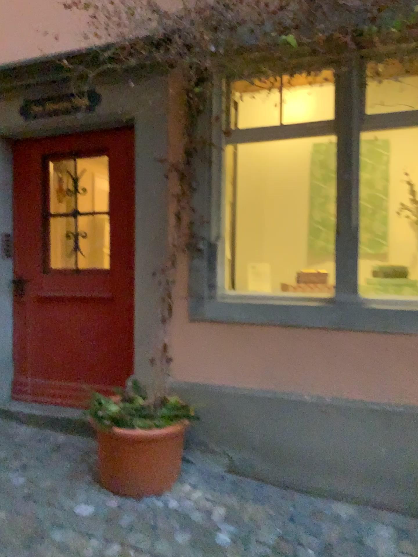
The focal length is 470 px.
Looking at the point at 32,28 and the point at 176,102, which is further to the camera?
the point at 32,28

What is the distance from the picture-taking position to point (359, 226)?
8.52 ft

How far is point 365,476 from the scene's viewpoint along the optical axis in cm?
237

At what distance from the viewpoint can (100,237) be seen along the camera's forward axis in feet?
15.1

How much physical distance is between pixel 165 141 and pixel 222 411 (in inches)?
63.0

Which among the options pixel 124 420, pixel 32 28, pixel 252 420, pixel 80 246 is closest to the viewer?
pixel 124 420

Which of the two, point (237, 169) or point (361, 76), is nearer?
point (361, 76)

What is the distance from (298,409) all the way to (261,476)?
16.8 inches

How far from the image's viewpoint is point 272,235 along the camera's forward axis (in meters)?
3.40

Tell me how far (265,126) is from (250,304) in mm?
1180

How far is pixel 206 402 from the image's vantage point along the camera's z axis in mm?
2678

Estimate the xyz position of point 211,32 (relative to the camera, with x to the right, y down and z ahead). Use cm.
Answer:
(2, -129, 250)

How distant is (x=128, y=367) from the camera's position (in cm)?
310

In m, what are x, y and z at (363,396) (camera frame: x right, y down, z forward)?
(0.80, 0.64, 2.41)

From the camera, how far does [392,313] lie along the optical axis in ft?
7.77

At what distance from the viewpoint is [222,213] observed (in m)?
2.88

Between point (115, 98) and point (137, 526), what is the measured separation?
237cm

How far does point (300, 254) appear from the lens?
3.33 m

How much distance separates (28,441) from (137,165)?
6.04 ft

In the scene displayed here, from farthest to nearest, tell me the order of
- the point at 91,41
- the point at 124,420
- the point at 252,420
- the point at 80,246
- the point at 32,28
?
the point at 80,246 > the point at 32,28 > the point at 91,41 > the point at 252,420 > the point at 124,420

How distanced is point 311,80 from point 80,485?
2.93 meters

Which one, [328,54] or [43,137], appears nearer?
[328,54]

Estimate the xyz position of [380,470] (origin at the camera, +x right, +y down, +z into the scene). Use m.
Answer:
(0.87, 1.00, 2.35)
